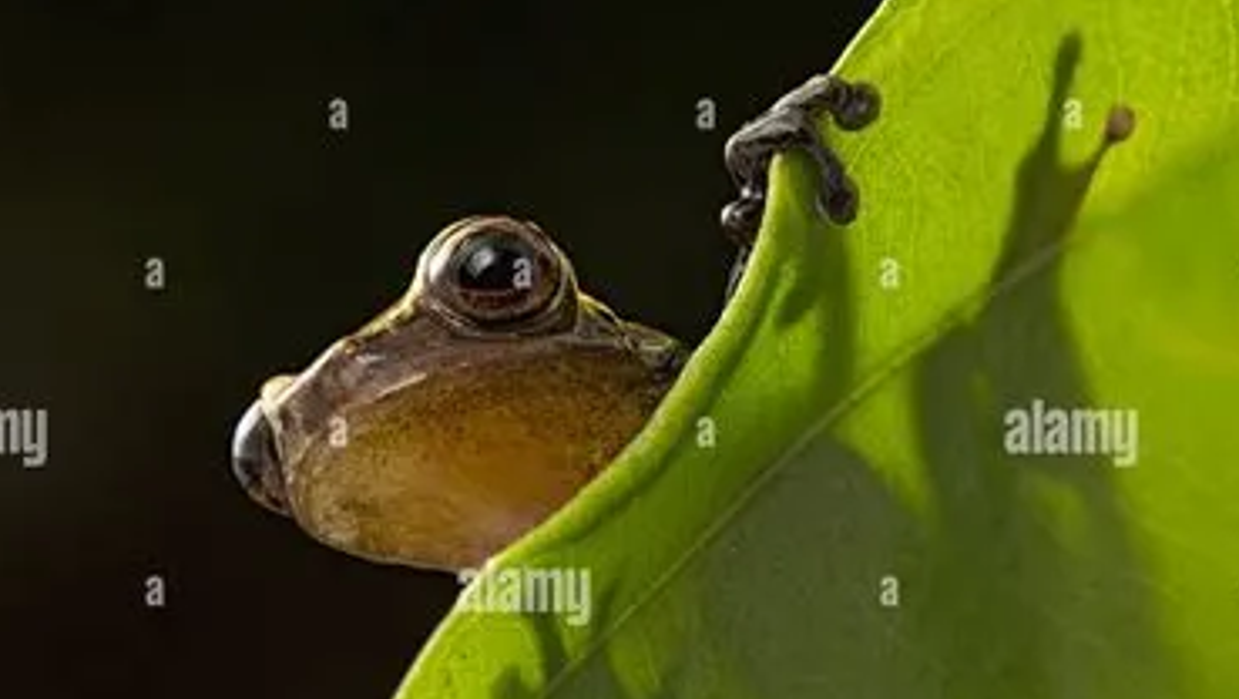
depth of the frog located at (501, 371)
Options: 14.8 inches | 5.1 inches | 8.7 inches | 25.2 inches
5.1 inches
